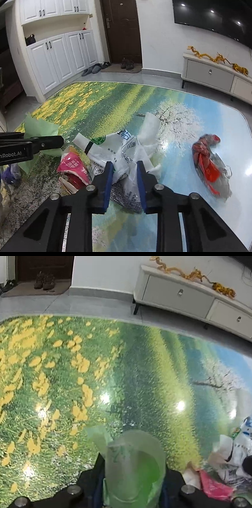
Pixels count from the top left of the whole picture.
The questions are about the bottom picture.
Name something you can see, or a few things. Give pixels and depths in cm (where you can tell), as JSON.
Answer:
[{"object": "glossy landscape-print floor mat", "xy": [47, 388], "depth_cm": 17.8}, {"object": "pale green plastic bag", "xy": [134, 469]}]

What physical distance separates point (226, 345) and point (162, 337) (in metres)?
1.495

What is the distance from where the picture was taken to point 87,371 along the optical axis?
204mm

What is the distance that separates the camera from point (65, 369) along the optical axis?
20.1cm

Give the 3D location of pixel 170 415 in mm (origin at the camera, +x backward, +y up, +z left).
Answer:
(-183, -35, -47)

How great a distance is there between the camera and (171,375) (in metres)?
0.228

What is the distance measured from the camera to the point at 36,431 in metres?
0.143

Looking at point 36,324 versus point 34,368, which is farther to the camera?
point 36,324

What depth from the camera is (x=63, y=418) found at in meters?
0.158

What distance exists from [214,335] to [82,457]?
1.738 metres

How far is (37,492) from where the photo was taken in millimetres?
106

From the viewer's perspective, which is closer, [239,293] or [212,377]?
[212,377]

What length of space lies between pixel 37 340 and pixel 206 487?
0.266 meters

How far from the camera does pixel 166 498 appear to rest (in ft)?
0.227

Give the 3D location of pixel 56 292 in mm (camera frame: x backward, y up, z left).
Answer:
(-1564, 934, 703)

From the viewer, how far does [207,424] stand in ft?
0.605

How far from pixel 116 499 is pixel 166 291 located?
4.805 feet

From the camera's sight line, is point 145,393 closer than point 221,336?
Yes
